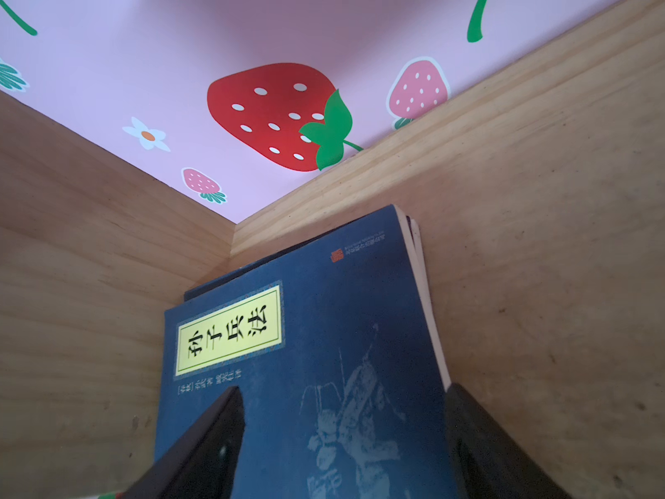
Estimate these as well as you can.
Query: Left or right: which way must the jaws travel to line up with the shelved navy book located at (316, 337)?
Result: That's left.
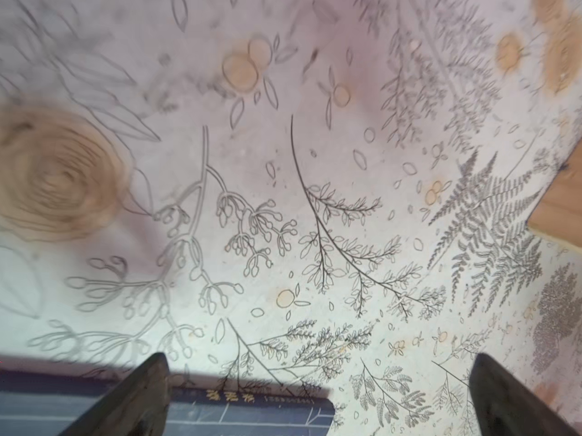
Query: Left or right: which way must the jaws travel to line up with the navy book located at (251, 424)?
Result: That's left.
